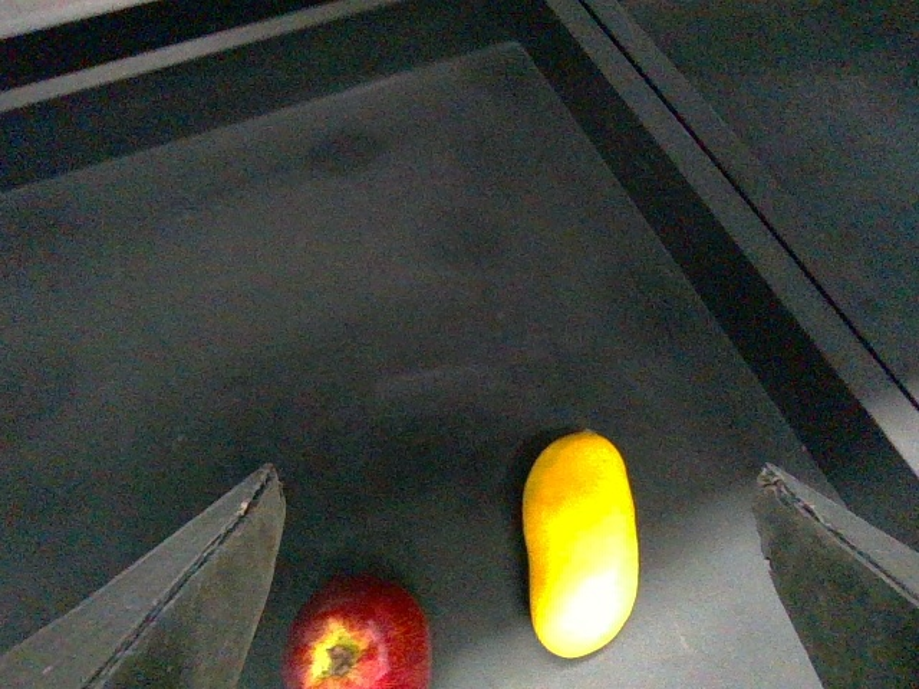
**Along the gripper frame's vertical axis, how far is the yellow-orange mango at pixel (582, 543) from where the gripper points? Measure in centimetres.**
down 17.0 centimetres

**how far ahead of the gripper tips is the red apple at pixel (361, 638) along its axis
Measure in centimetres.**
8.6 centimetres

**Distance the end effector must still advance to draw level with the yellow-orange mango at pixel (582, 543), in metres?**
0.136 metres

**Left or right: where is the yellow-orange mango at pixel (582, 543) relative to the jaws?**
right

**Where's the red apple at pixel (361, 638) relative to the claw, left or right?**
left

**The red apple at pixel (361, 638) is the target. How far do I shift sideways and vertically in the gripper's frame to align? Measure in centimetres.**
left 5.4 centimetres, down 17.9 centimetres

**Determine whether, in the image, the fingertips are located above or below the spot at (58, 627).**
above

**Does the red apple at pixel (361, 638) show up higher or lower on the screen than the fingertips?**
lower

